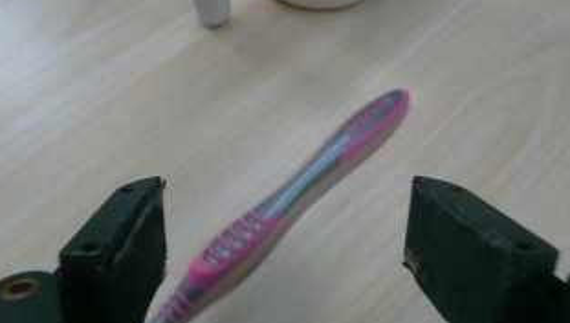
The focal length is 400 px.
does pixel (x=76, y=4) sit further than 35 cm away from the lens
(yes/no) No.
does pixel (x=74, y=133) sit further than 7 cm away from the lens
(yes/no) Yes.
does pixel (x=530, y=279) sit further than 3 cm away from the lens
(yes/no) Yes.
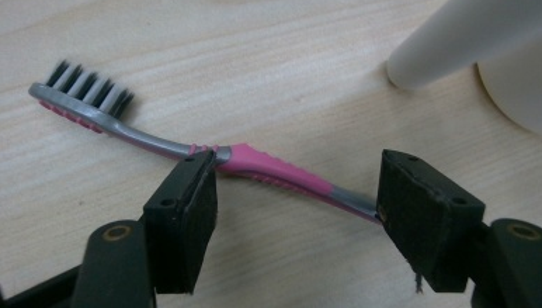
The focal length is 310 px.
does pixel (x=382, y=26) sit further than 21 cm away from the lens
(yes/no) No.
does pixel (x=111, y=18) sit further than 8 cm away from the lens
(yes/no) Yes.
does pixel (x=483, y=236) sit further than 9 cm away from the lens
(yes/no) No.
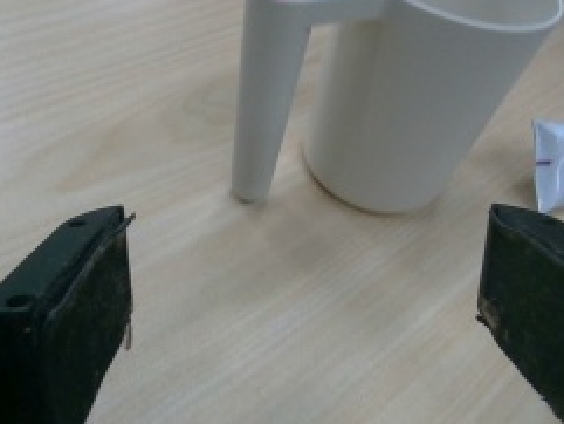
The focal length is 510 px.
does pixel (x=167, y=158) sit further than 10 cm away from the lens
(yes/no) Yes.
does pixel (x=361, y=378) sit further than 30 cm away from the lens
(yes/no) No.
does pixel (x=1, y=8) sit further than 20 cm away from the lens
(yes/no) Yes.
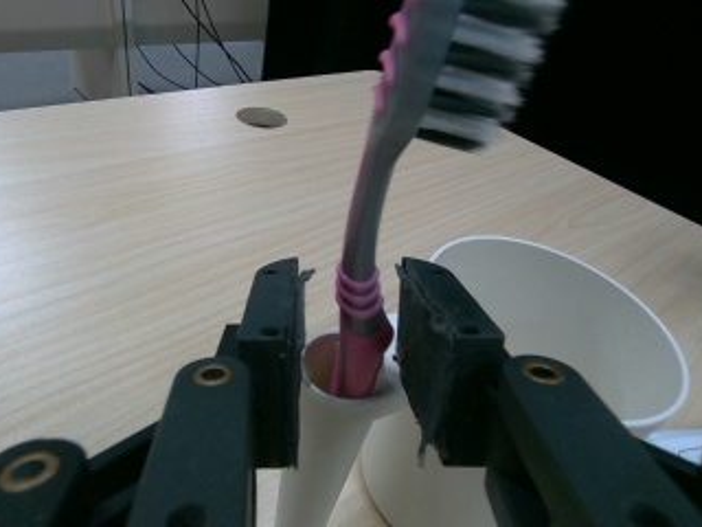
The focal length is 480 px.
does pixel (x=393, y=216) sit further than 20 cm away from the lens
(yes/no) Yes.
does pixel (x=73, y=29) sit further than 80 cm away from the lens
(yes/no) Yes.
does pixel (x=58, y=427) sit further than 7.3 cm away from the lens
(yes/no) Yes.
